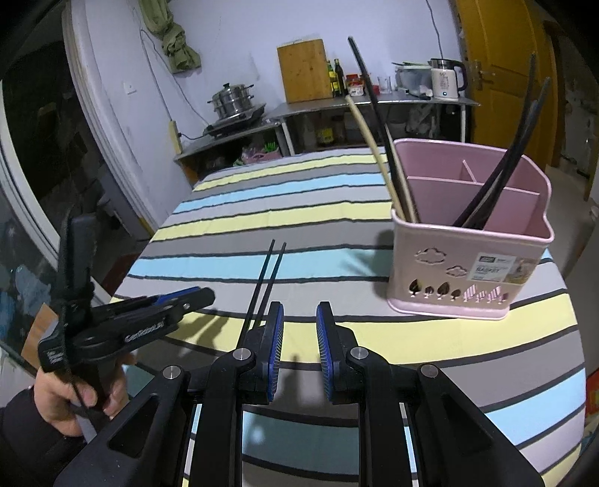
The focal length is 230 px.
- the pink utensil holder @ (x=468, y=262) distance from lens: 14.3cm
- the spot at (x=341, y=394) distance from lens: 6.5cm
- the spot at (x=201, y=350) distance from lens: 23.8cm
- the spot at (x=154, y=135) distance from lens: 107.3cm
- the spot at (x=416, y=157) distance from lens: 18.9cm
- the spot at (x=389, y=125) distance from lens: 125.6cm
